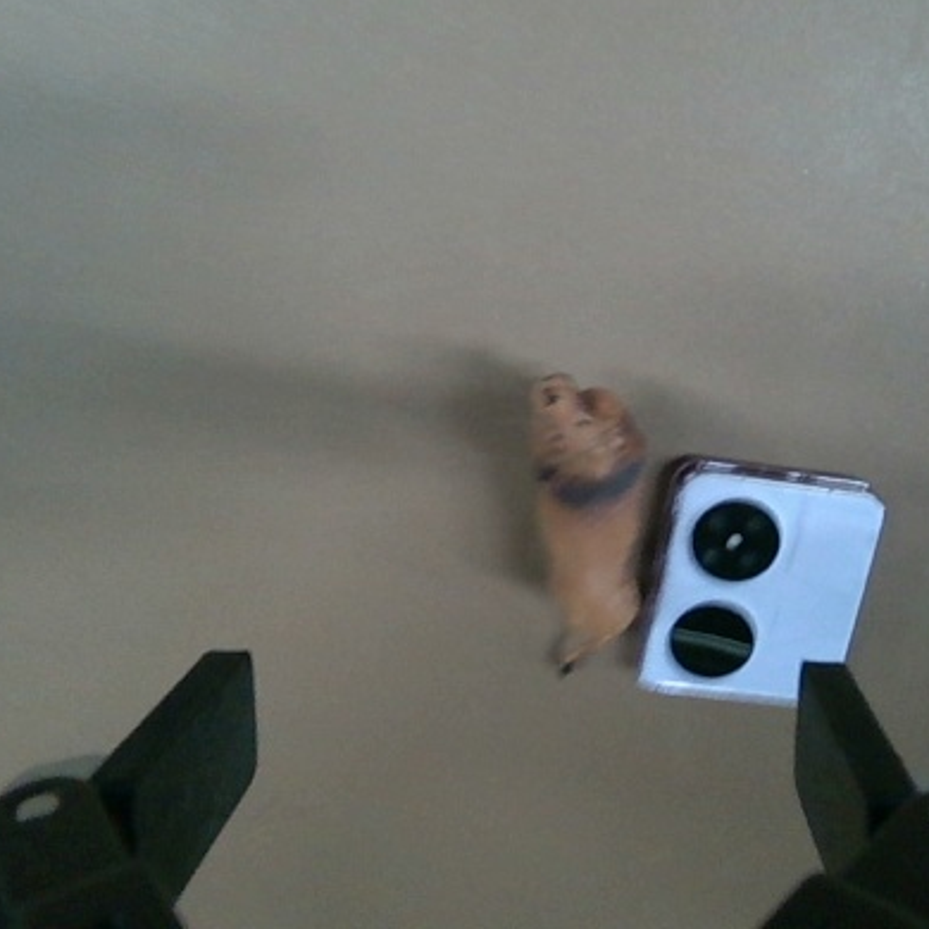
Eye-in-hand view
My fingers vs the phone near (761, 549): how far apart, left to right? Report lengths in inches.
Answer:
Right by 2.7 inches
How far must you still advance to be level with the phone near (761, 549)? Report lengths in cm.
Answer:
14.7 centimeters
